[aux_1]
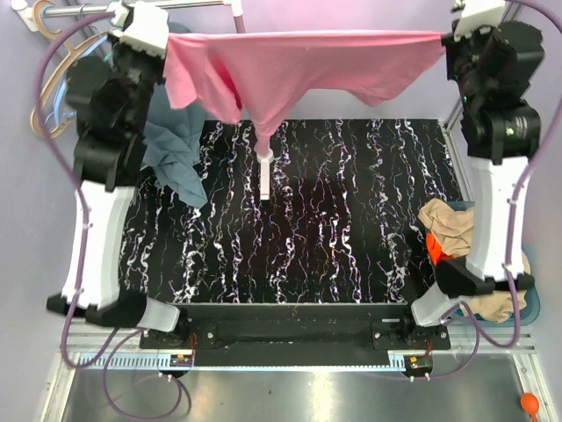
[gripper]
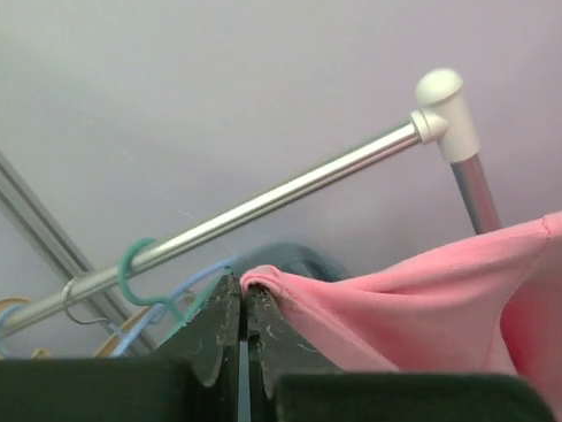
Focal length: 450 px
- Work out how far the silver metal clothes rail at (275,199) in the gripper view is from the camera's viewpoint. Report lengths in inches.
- It's roughly 13.5 inches from the lens.
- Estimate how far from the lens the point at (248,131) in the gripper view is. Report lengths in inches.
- 20.3 inches or so.
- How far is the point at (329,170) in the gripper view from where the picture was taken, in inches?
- 13.2 inches from the camera.
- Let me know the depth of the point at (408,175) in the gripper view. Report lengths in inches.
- Roughly 21.7 inches from the viewpoint.
